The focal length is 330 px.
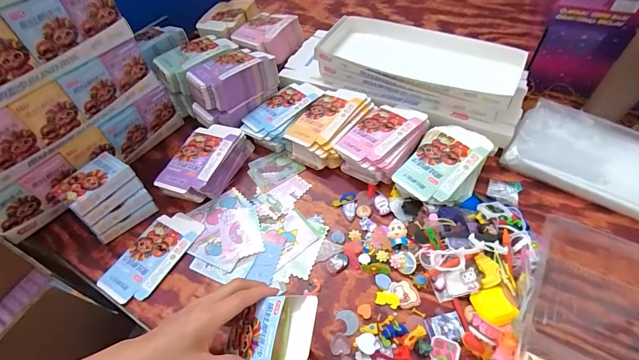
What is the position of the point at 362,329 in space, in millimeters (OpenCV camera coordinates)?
(54, 188, 409)

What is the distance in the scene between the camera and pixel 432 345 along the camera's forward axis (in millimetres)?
390

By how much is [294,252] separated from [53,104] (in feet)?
1.316

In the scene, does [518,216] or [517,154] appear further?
[517,154]

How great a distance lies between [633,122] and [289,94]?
61.5cm

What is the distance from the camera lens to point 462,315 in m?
0.413

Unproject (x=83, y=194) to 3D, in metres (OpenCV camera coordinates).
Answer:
(-0.330, 0.021, 0.455)

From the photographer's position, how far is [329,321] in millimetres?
421

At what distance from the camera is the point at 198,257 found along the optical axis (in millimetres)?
485

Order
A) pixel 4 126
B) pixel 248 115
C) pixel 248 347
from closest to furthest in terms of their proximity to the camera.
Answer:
pixel 248 347
pixel 4 126
pixel 248 115

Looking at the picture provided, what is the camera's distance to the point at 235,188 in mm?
556

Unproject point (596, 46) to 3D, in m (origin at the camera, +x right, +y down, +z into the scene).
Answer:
(0.474, -0.228, 0.556)

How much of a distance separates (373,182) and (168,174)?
1.092 feet

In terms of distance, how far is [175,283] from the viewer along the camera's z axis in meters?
0.467

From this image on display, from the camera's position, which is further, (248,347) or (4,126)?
(4,126)

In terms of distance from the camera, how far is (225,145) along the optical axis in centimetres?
55.0

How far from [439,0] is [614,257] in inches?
28.41

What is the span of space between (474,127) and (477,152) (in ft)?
0.225

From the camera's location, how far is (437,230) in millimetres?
454

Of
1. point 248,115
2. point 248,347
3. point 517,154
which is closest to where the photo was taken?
point 248,347

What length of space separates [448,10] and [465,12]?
0.043 m

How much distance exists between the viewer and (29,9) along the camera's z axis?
39.4 cm

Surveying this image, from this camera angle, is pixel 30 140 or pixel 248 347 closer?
pixel 248 347
